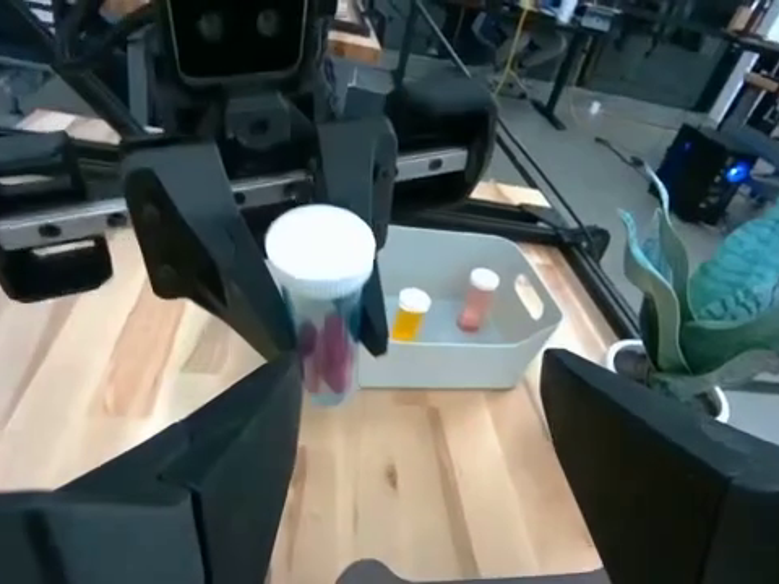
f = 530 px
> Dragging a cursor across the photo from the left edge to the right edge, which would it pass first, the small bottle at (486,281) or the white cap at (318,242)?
the white cap
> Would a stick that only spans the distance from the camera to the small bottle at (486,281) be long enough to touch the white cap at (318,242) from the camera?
yes
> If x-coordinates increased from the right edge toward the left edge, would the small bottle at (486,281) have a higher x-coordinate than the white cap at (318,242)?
no
